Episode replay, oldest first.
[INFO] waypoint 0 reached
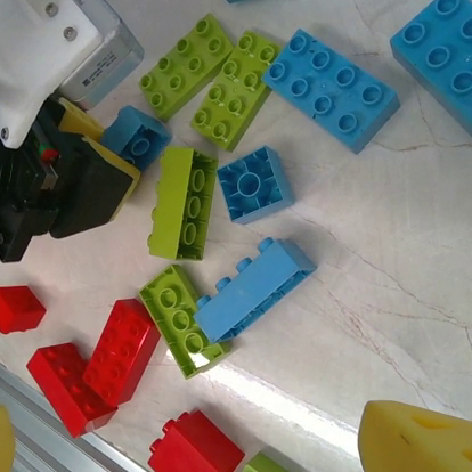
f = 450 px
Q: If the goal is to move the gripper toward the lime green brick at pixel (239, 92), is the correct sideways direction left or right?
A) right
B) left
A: A) right
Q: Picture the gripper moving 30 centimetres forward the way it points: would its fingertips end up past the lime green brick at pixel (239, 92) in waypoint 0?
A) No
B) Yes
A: B) Yes
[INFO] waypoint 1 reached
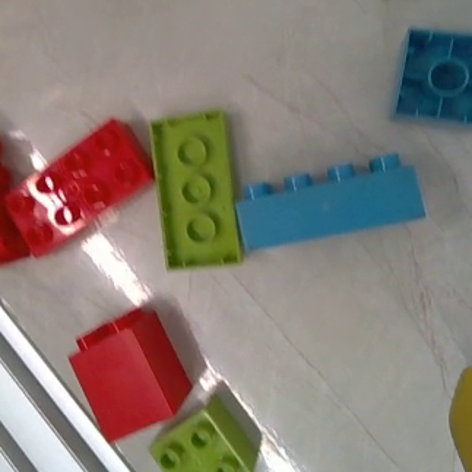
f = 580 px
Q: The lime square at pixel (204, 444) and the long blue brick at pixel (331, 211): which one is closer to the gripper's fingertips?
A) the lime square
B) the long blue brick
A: B) the long blue brick
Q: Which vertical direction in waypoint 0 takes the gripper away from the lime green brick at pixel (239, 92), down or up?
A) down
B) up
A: A) down
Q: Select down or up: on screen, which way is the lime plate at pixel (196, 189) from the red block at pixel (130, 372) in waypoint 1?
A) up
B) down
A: A) up
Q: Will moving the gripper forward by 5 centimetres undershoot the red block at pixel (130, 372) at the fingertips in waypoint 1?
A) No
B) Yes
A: B) Yes
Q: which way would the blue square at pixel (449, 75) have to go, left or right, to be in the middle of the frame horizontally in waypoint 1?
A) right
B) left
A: B) left
